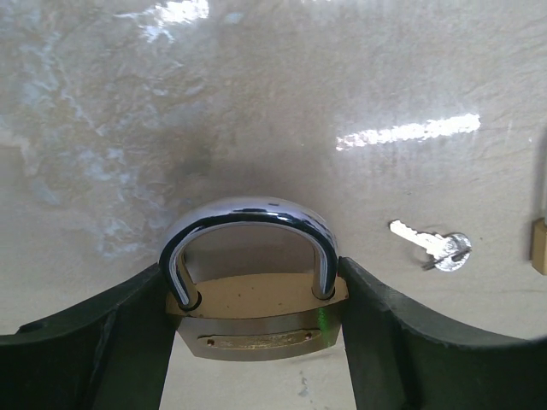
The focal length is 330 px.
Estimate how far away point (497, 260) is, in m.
0.162
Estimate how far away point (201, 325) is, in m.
0.116
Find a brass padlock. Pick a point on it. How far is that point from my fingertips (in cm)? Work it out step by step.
Where the fingertips would meet: at (260, 262), depth ~ 14.8 cm
Brass padlock: at (262, 316), depth ~ 11.2 cm
Ahead = object depth - fingertip depth = 11.2 - 14.8 = -3.6 cm
Right of the fingertips ~ 0.3 cm
Down from the fingertips ~ 1.2 cm
Distance = sqrt(ahead**2 + right**2 + down**2) = sqrt((-3.6)**2 + 0.3**2 + 1.2**2) = 3.8 cm
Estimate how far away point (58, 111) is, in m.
0.117
